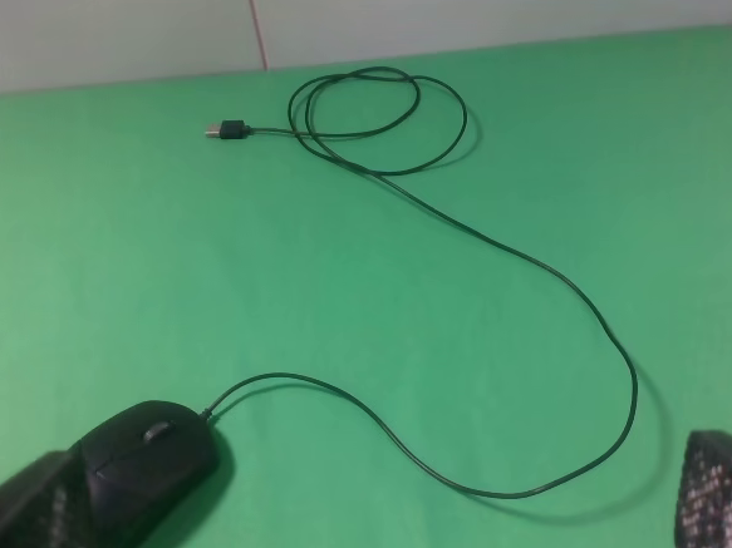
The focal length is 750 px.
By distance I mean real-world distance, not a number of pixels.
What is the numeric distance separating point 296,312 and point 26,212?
0.24 m

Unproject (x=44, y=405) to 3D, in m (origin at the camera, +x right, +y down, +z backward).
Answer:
(-0.188, 0.077, -0.443)

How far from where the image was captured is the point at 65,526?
0.358 ft

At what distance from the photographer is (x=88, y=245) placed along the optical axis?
0.54 metres

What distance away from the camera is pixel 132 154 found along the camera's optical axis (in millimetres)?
608

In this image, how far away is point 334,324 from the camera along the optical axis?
0.47 meters

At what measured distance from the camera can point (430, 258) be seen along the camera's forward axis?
0.50 metres

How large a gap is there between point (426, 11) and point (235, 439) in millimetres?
402

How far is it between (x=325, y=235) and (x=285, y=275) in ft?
0.15

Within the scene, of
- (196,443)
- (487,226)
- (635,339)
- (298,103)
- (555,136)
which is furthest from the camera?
(298,103)

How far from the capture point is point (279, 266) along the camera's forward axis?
1.669 feet

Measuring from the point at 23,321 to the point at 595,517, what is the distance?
14.38 inches

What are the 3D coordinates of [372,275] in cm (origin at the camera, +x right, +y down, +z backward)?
(0.4, 0.1, -49.6)

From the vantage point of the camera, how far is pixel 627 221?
513 millimetres

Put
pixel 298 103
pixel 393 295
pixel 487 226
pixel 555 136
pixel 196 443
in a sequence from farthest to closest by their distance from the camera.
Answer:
pixel 298 103
pixel 555 136
pixel 487 226
pixel 393 295
pixel 196 443

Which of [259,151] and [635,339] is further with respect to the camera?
[259,151]

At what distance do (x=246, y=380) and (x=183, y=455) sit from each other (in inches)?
2.68

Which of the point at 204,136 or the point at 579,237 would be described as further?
the point at 204,136

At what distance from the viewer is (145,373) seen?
454mm

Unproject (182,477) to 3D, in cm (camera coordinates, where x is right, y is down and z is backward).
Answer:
(-9.2, 10.2, -38.0)

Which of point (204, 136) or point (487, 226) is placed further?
point (204, 136)

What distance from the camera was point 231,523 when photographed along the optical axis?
1.256 ft

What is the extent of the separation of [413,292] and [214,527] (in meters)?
0.19
